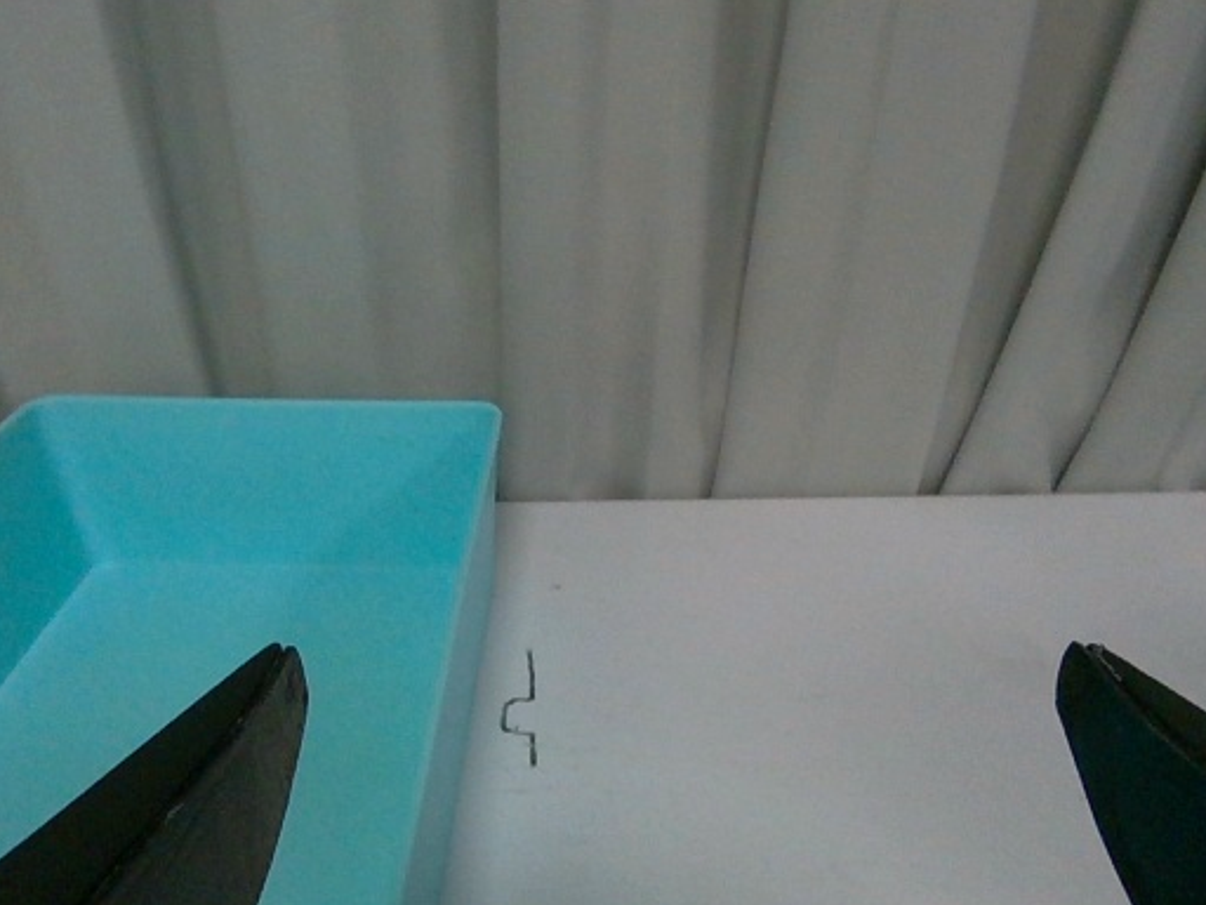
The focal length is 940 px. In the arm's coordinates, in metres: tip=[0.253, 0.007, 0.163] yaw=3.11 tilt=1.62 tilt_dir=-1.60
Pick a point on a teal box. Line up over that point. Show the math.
Teal box: at (255, 413)
Going straight down, the gripper lands: below the image
Error right in the image ~ -0.168 m
Error up in the image ~ 0.345 m
Image right, in the arm's axes = (cos(yaw), sin(yaw)) = (cos(3.11), sin(3.11)) = (-1.000, 0.032)
Image up, in the arm's axes = (-sin(yaw), cos(yaw)) = (-0.032, -1.000)
Move = error right * image right + error up * image up = -0.168 * (-1.000, 0.032) + 0.345 * (-0.032, -1.000) = (0.157, -0.350) m
Target = tip + move = (0.253, 0.007) + (0.157, -0.350) = (0.410, -0.343) m
Distance to move = sqrt(0.157**2 + (-0.350)**2) = 0.384 m
Already lined up (within 0.02 m)? 0.384 >= 0.02, so no
